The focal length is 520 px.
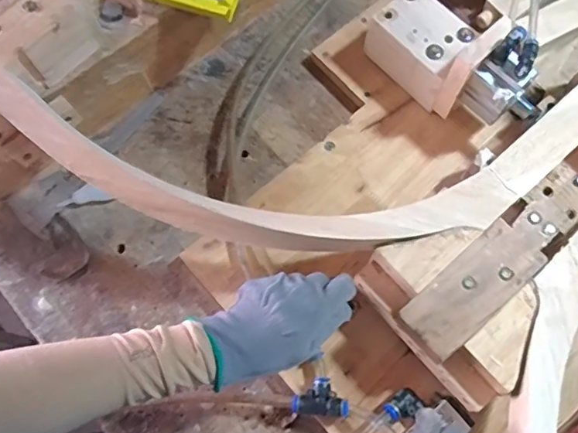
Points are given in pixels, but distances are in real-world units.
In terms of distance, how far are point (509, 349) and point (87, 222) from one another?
47.7cm

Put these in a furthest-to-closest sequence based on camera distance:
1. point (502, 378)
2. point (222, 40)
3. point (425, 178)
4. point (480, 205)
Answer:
1. point (222, 40)
2. point (425, 178)
3. point (480, 205)
4. point (502, 378)

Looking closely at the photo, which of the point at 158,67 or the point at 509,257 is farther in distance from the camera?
the point at 158,67

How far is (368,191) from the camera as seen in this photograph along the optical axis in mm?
595

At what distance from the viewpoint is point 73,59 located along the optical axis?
556mm

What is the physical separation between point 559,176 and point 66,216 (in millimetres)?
550

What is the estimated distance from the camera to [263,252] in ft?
1.871

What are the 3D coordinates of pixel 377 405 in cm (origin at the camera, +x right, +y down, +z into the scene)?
(8.9, 19.1, 51.9)

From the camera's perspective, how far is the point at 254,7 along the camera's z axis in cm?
69.6

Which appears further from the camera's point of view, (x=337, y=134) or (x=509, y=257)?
(x=337, y=134)

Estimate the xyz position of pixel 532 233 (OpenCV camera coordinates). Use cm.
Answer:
(23.1, 1.6, 48.8)

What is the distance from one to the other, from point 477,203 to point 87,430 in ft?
1.596

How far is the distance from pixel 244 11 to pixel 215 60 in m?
0.076

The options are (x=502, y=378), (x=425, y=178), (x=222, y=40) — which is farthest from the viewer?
(x=222, y=40)

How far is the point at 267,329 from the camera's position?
1.375 ft

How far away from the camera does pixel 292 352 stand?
42.3 cm

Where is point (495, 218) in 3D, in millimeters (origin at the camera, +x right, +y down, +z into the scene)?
(198, 2, 496)

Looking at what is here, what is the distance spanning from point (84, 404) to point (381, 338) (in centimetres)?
29.8

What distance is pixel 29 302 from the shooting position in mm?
586

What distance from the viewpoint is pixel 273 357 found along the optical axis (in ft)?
1.376

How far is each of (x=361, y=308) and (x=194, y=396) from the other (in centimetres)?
19.6

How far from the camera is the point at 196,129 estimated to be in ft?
2.140
